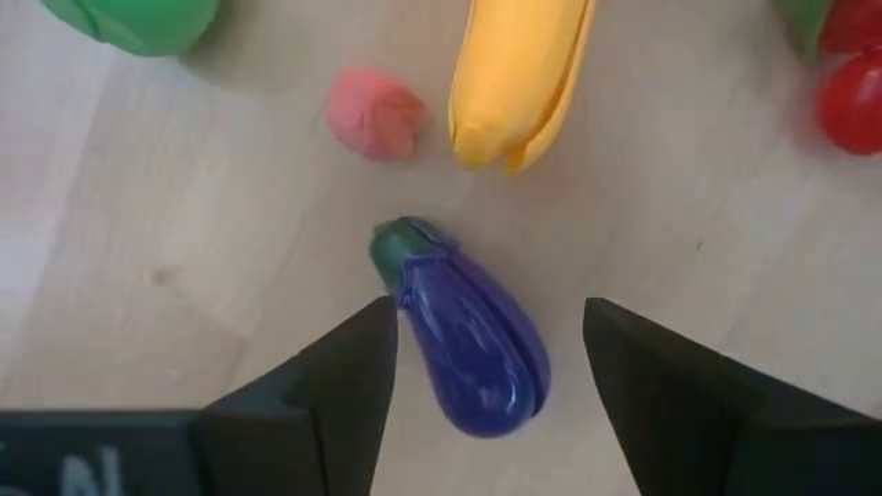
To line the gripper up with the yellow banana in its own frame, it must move 2.5 inches up.
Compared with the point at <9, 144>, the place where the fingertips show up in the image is lower.
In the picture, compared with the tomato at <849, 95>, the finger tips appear lower.
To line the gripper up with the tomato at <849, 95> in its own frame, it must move 2.0 inches up.
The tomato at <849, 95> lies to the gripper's right.
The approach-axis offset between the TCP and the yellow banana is 1.1 inches.
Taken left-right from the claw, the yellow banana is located 0.4 inches right.
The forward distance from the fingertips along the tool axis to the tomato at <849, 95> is 1.0 inches.
